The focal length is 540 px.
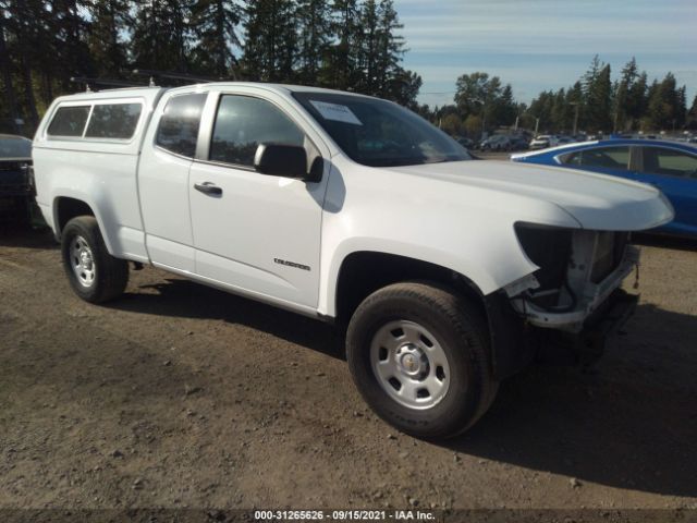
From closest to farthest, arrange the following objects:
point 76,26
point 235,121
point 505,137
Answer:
point 235,121 → point 76,26 → point 505,137

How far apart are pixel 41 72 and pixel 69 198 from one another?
2528 cm

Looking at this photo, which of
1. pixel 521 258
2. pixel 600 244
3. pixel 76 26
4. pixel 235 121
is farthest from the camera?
pixel 76 26

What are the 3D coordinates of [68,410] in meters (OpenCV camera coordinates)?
(-1.71, 0.91, 3.30)

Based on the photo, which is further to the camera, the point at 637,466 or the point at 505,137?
the point at 505,137

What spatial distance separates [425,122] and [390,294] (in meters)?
2.12

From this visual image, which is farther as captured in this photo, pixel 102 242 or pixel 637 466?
pixel 102 242

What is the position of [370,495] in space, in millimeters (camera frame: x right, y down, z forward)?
(108, 1126, 2605)

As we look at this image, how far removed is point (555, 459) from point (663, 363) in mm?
1689

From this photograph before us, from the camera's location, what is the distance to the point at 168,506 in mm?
2502

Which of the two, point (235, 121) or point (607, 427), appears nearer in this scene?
point (607, 427)

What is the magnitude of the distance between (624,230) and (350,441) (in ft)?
5.96

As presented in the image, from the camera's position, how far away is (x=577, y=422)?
326 cm

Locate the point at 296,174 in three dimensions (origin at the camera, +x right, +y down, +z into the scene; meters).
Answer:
(-0.31, -0.52, 3.26)

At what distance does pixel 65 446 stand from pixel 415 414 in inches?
75.8

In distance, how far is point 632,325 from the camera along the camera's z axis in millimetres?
4770

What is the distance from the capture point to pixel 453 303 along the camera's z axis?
2.79 m

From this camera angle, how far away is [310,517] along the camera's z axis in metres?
2.46

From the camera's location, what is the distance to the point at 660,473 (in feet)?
9.14

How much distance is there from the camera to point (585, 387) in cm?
369

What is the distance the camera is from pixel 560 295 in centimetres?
287

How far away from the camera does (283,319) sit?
4891 mm

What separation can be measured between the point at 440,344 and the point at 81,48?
29058 millimetres
